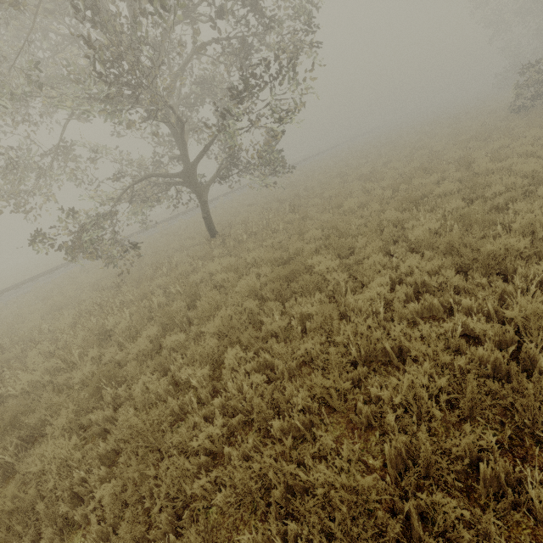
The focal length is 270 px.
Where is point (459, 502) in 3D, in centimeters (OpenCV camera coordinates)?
(153, 188, 221)

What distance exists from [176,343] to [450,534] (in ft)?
16.5

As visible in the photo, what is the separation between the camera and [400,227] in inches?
287

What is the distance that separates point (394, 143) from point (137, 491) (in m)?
27.1

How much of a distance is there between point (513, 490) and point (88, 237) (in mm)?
11777

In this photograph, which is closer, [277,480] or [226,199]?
[277,480]

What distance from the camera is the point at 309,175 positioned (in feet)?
78.2

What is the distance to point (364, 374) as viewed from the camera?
3.88m

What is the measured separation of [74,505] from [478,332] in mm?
5772

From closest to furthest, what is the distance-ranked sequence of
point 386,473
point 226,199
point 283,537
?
point 283,537 → point 386,473 → point 226,199

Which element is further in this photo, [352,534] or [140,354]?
[140,354]

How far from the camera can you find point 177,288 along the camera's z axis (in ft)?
27.3

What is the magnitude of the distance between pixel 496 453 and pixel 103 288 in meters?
12.2

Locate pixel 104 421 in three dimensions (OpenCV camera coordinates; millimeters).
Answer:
(-2852, 2562, 4645)

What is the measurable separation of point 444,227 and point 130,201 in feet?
39.6

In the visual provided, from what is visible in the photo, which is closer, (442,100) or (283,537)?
(283,537)

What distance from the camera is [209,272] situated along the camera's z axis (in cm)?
965

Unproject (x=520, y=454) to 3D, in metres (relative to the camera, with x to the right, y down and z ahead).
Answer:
(2.35, 1.72, 2.56)

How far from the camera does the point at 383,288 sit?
4898mm

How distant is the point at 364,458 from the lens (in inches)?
117

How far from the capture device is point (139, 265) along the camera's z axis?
579 inches

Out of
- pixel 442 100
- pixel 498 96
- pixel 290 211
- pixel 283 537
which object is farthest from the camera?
pixel 442 100

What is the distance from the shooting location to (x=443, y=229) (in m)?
6.54
